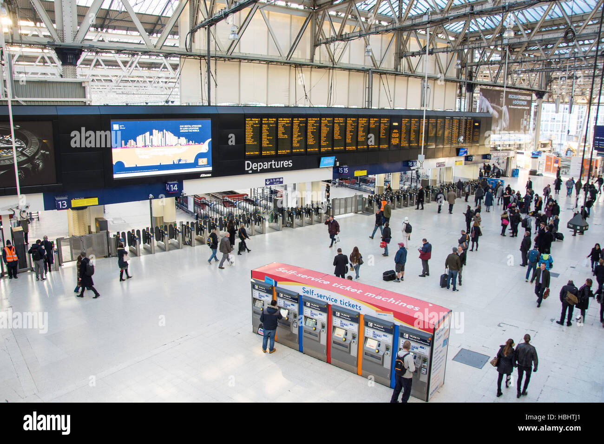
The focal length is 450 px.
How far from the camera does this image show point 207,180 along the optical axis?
15.4 m

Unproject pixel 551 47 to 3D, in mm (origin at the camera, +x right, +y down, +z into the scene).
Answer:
(18473, -12964, 33625)

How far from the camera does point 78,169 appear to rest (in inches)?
503

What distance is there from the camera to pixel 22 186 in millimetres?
11883

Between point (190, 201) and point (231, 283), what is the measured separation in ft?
42.2

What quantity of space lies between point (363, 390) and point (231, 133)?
1064 centimetres

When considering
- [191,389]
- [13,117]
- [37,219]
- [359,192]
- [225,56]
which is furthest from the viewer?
[359,192]

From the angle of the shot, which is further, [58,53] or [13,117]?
[58,53]

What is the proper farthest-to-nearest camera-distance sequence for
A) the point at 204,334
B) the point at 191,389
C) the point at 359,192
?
the point at 359,192
the point at 204,334
the point at 191,389

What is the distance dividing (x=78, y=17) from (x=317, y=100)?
35.8 feet

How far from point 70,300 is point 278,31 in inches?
591

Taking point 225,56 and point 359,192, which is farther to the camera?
point 359,192

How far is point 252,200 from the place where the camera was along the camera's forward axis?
23.2 meters

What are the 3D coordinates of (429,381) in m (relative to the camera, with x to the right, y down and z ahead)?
(1.95, 2.45, 6.95)

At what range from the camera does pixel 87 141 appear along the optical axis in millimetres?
12781

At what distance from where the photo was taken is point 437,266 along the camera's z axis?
13898 mm

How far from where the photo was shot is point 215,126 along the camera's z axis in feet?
49.9

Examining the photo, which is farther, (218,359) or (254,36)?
(254,36)

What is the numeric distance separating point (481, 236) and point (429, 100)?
47.4 ft

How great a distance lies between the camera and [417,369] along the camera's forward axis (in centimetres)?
703

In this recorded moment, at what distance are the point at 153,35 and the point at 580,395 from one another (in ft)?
72.6

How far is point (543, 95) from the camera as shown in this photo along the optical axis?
39812 mm

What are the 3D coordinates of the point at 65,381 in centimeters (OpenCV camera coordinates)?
(-395, 267, 757)
